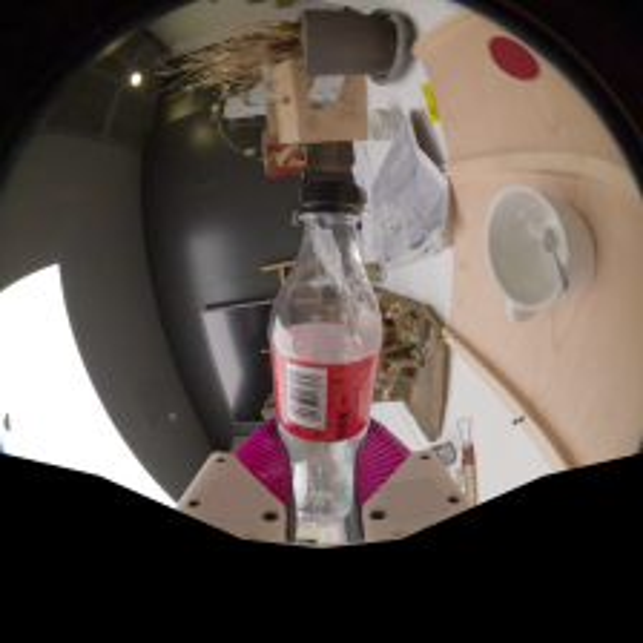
Operator: how about the spot at 423,397, is it farther than 0.7 metres from the camera
Write 1 for yes and 0 for no.
Robot: 0
Operator: Answer this for the image: the spot at 193,463 closer to the camera than the spot at 147,483? Write 1 for yes and 0 for no.
Robot: 0
Operator: depth from camera for the spot at 236,213
Use m.
Robot: 2.16
Operator: Not the pixel distance, the real one: how far is the spot at 147,483 from the spot at 423,397, in m?
Robot: 2.16
Operator: Is the camera more than 1.4 metres away from the spot at 282,251? Write 1 for yes and 0 for no.
Robot: 1
Operator: From this vantage point, how far off is the spot at 291,205, in m?
Robot: 2.18
